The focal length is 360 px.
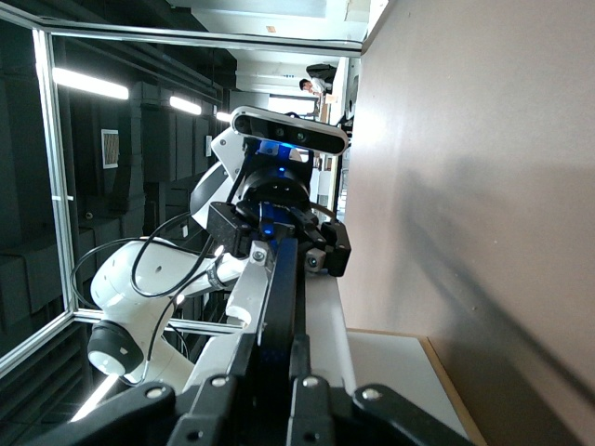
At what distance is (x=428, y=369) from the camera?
0.346 meters

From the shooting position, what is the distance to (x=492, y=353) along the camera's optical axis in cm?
27.1

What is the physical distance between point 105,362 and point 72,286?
3.566 feet

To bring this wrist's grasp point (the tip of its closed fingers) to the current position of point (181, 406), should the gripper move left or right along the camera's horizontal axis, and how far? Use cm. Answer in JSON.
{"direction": "left", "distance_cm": 2.6}

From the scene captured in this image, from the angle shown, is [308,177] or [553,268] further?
[308,177]

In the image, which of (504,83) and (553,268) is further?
(504,83)

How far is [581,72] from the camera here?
20.2 centimetres

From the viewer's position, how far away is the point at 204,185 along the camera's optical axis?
45.0 cm

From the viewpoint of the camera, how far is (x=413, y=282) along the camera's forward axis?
481 millimetres

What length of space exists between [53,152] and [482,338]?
1.663m

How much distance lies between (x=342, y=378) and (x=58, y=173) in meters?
1.649

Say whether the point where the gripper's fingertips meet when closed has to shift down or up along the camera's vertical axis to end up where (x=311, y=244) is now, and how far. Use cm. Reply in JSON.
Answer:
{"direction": "up", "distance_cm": 4.3}

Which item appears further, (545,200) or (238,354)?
(545,200)

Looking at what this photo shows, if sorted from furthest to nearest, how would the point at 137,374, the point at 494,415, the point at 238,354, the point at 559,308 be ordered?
the point at 137,374, the point at 494,415, the point at 559,308, the point at 238,354

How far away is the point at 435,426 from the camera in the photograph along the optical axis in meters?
0.097

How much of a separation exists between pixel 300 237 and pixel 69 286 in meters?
1.638

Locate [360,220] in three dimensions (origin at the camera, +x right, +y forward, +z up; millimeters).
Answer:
(170, 1014, 11)

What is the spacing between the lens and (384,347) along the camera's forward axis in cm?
38.0

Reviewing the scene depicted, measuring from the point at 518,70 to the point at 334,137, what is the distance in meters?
0.148

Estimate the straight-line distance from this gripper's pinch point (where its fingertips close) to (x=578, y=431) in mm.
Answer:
163

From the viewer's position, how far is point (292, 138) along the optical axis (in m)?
0.318

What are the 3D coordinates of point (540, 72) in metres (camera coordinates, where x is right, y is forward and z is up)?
(0.161, 0.239, 0.102)

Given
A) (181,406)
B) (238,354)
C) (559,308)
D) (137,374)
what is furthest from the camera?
(137,374)

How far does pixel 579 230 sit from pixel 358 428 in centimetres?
17.1

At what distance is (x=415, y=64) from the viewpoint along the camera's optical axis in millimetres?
554

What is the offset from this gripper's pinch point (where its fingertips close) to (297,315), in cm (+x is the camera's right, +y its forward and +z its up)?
(0.9, 5.6, 0.4)

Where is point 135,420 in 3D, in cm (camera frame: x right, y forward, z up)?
(-4.6, 9.9, -5.5)
